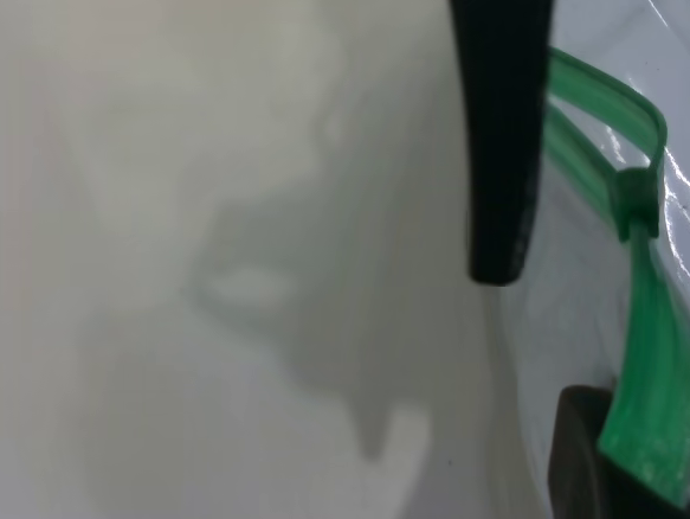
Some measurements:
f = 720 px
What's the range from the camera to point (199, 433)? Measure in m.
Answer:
Around 0.253 metres.
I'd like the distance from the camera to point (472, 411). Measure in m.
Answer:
I'd estimate 0.254 metres.
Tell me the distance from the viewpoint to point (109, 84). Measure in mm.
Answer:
Around 312 millimetres.
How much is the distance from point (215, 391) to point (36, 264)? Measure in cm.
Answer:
Around 8.8 centimetres.
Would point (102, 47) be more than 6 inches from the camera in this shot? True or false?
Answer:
true
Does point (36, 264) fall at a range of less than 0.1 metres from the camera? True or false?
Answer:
false
